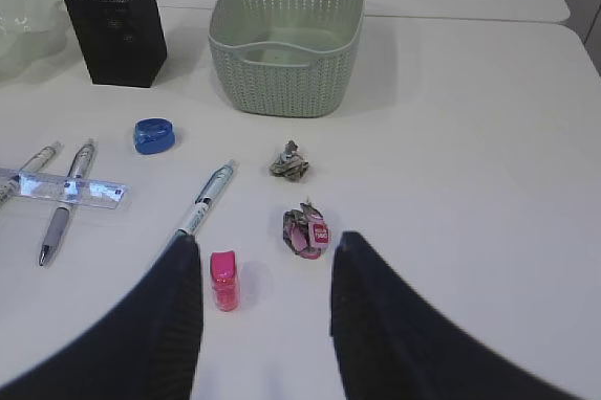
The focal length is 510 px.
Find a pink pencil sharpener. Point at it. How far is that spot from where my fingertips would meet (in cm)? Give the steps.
Where the fingertips would meet: at (263, 248), depth ≈ 12.1 cm
Pink pencil sharpener: at (222, 262), depth ≈ 37.8 cm
Ahead = object depth - fingertip depth = 37.8 - 12.1 = 25.7 cm
Right of the fingertips ≈ -3.2 cm
Down from the fingertips ≈ 6.4 cm
Straight-line distance = sqrt(ahead^2 + right^2 + down^2) = sqrt(25.7^2 + (-3.2)^2 + 6.4^2) = 26.7 cm
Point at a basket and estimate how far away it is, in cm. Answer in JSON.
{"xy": [285, 26], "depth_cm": 68.1}
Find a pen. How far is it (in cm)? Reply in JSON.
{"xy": [41, 159], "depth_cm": 51.1}
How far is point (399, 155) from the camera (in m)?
0.505
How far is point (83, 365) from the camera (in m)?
0.069
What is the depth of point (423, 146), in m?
0.513
